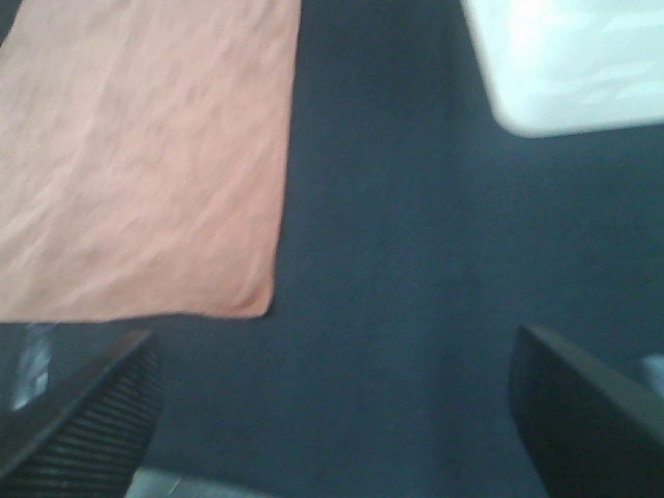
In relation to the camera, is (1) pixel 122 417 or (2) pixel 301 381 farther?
(2) pixel 301 381

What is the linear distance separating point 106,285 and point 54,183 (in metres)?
0.113

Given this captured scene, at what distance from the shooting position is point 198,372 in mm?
372

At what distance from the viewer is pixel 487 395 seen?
1.124 feet

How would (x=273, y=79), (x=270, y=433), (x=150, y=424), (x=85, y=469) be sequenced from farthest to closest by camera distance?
1. (x=273, y=79)
2. (x=270, y=433)
3. (x=150, y=424)
4. (x=85, y=469)

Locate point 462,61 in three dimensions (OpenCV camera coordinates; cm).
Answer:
(11.5, -15.0, 46.1)

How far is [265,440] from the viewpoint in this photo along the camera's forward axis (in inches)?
13.72

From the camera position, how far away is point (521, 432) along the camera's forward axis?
11.6 cm

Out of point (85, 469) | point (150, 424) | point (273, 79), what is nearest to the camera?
point (85, 469)

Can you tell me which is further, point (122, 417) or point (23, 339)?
point (23, 339)

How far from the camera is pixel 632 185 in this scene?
390mm

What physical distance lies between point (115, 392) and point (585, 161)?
396mm

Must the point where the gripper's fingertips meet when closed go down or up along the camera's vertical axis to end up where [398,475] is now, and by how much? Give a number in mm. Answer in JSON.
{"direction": "down", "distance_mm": 123}

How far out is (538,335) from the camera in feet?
0.355

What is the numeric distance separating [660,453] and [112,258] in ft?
1.334

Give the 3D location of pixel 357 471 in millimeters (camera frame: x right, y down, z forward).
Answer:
(16, 154, 334)

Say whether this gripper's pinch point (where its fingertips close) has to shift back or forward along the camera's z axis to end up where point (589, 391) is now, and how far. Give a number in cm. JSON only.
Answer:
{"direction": "back", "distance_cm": 3.2}

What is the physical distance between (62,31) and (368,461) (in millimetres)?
488

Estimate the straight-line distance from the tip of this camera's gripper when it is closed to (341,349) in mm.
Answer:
252

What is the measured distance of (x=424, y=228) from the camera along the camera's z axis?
0.397 metres

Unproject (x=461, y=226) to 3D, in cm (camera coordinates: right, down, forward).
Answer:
(9.8, -0.3, 39.4)

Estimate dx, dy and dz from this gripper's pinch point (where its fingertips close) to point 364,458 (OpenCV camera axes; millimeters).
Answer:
(21, 115, 216)

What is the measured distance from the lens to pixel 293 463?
0.341 m

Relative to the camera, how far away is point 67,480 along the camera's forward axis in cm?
8.0

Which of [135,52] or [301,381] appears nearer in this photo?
[301,381]

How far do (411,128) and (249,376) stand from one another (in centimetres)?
23.7

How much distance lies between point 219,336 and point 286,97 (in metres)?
0.218
